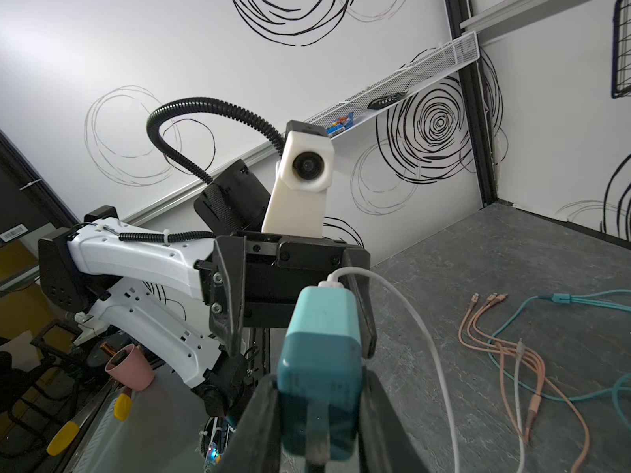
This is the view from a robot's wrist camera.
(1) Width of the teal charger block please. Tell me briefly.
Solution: I'd put it at 2.6cm.
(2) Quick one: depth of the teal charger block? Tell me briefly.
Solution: Around 8.3cm.
